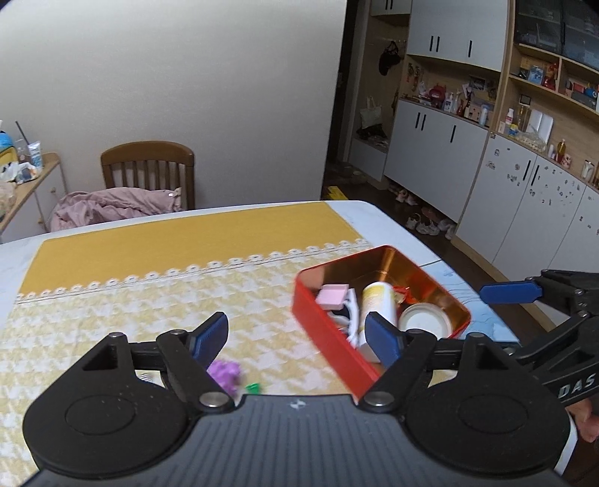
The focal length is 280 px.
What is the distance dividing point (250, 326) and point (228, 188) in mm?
1044

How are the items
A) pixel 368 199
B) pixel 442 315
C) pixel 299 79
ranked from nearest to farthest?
pixel 442 315
pixel 299 79
pixel 368 199

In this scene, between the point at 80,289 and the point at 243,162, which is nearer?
the point at 80,289

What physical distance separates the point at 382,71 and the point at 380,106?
1.416ft

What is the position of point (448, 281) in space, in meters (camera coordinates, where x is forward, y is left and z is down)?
(0.477, -0.289, 0.061)

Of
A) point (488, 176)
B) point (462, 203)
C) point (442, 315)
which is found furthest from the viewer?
point (462, 203)

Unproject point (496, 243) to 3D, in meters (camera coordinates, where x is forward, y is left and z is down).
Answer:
(1.665, -1.447, -0.045)

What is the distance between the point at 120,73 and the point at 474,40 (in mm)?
2250

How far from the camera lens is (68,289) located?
1.134 ft

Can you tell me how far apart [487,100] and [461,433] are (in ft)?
8.403

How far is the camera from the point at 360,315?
0.356 meters

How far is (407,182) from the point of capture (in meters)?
2.409

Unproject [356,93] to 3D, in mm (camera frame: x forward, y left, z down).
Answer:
(2694, -658, -1712)

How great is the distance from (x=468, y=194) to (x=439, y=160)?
0.379 meters

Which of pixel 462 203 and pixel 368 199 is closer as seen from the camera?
pixel 462 203

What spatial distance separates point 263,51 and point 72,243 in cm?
103.5

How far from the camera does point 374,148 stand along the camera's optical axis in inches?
107.50

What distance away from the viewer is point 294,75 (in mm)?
1089

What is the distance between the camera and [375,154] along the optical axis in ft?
8.972

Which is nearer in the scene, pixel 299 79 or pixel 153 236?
pixel 153 236

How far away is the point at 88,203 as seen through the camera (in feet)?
2.567

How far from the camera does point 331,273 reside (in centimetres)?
39.7

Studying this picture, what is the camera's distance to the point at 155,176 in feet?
3.354
